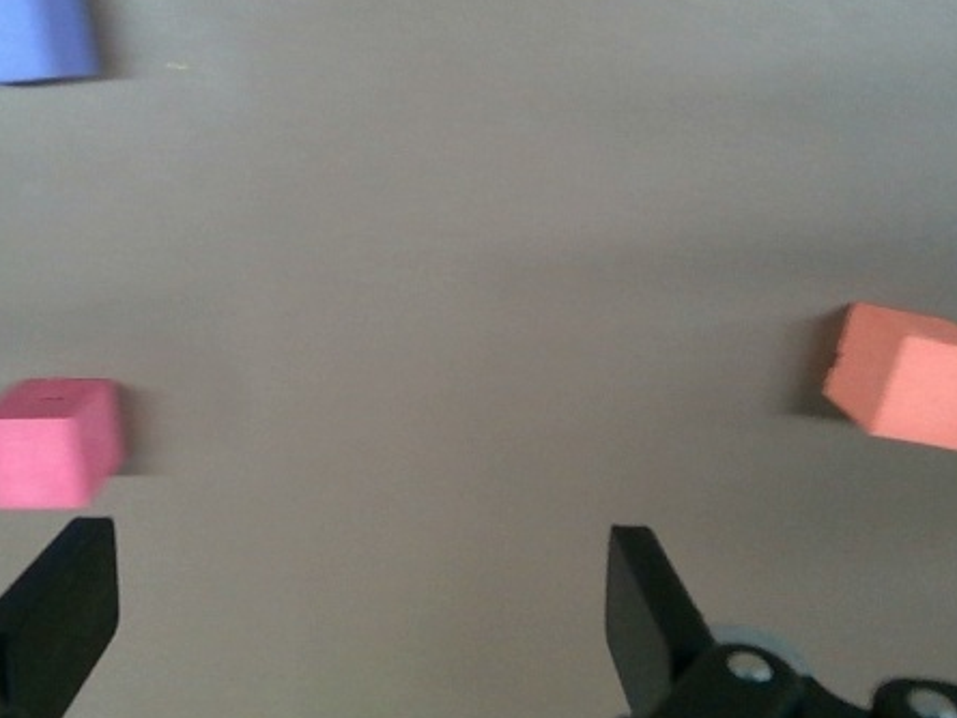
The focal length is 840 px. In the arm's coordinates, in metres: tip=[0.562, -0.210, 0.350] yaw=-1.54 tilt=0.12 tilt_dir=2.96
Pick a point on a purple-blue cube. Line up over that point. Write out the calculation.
Purple-blue cube: pixel (7, 24)
Spot straight below the gripper: (412, 241)
Error right in the image ≈ -0.208 m
Error up in the image ≈ 0.128 m
Image right, in the arm's axes = (cos(yaw), sin(yaw)) = (cos(-1.54), sin(-1.54)) = (0.031, -1.000)
Image up, in the arm's axes = (-sin(yaw), cos(yaw)) = (1.000, 0.031)
Move = error right · image right + error up · image up = -0.208 · (0.031, -1.000) + 0.128 · (1.000, 0.031) = (0.122, 0.212) m
Goal = tip + move = (0.562, -0.210) + (0.122, 0.212) = (0.684, 0.002) m
Length of the move = √(0.122² + 0.212²) = 0.245 m
Already lined up (within 0.02 m)? 0.245 ≥ 0.02, so no
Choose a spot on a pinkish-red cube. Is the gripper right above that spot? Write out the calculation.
Pinkish-red cube: pixel (46, 443)
Spot straight below the gripper: (412, 241)
Error right in the image ≈ -0.218 m
Error up in the image ≈ -0.110 m
Image right, in the arm's axes = (cos(yaw), sin(yaw)) = (cos(-1.54), sin(-1.54)) = (0.031, -1.000)
Image up, in the arm's axes = (-sin(yaw), cos(yaw)) = (1.000, 0.031)
Move = error right · image right + error up · image up = -0.218 · (0.031, -1.000) + (-0.110) · (1.000, 0.031) = (-0.117, 0.215) m
Goal = tip + move = (0.562, -0.210) + (-0.117, 0.215) = (0.445, 0.005) m
Length of the move = √((-0.117)² + 0.215²) = 0.245 m
Lined up (within 0.02 m)? 0.245 ≥ 0.02, so no
